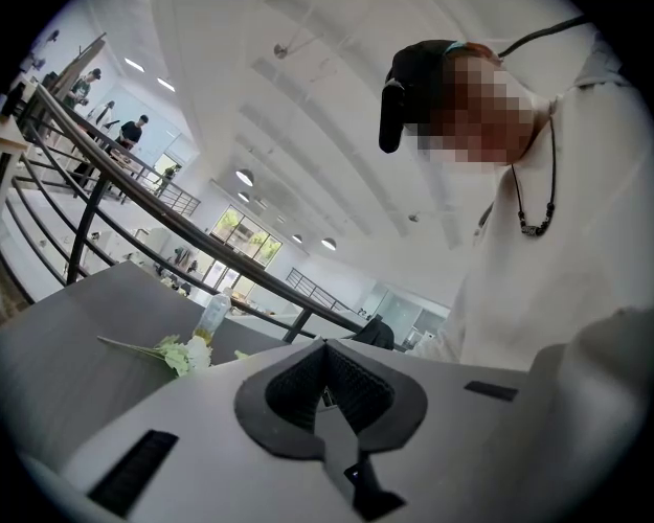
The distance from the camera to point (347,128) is 2.416 metres.
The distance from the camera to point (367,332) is 1.002 metres.
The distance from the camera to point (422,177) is 2.291 metres.
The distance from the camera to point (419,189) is 2.674 metres.
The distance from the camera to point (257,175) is 5.015 metres.
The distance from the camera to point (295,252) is 7.829 metres.
